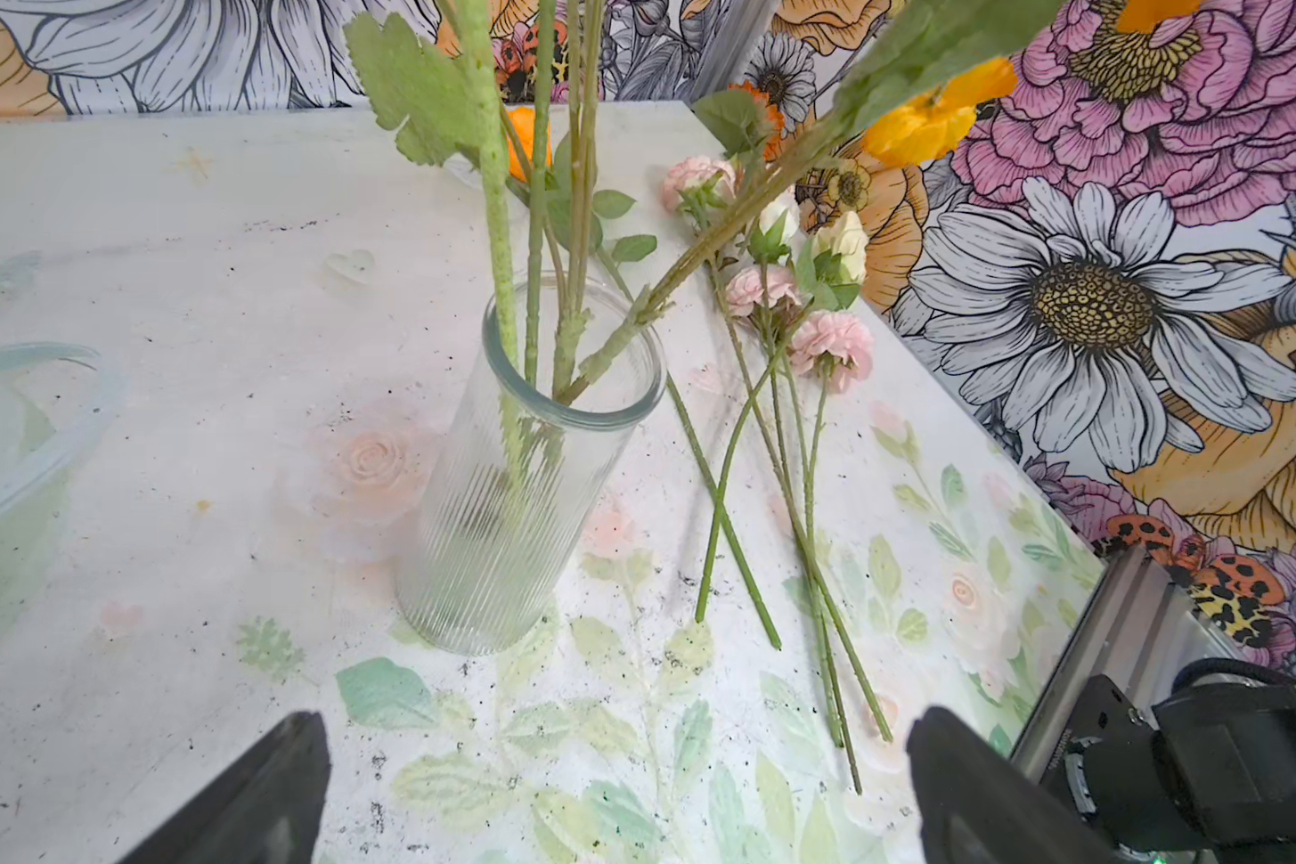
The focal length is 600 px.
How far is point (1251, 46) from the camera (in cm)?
48.4
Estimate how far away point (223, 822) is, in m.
0.072
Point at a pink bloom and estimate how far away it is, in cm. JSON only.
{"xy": [830, 334], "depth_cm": 54.4}
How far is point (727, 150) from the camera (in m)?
0.773
